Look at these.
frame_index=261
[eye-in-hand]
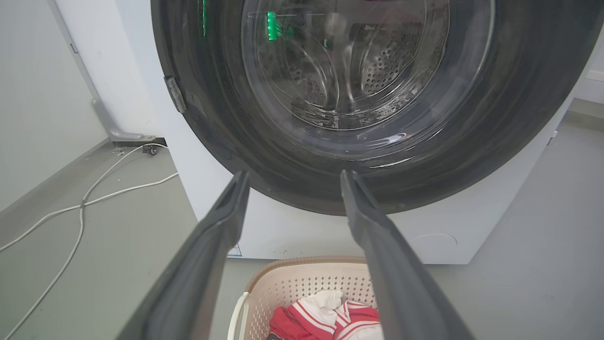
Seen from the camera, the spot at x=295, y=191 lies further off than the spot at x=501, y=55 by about 0.118 m.
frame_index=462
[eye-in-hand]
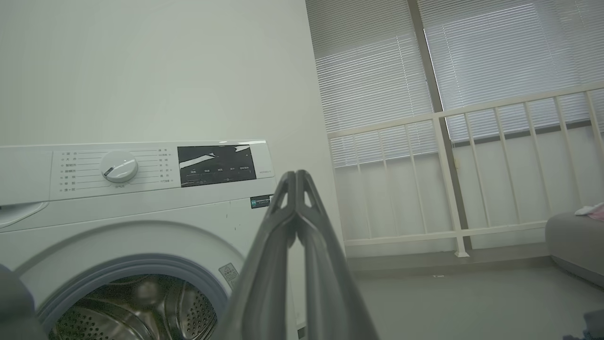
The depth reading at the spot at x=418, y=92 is 1.492 m.
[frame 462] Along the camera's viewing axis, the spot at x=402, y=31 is 1.496 m out.
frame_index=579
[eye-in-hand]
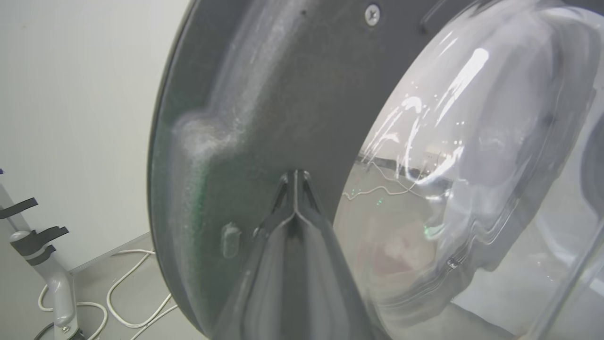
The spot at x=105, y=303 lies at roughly 0.668 m from the camera.
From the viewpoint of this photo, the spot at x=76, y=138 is 0.555 m away.
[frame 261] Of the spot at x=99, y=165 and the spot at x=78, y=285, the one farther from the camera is the spot at x=99, y=165.
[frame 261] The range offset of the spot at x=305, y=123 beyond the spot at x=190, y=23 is 0.126 m.
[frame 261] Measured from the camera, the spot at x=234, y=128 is 0.329 m away.
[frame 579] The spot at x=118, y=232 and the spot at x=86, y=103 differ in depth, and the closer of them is the spot at x=86, y=103.
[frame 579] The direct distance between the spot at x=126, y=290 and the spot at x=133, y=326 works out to 0.149 m.
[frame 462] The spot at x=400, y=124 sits 1.524 m from the camera.
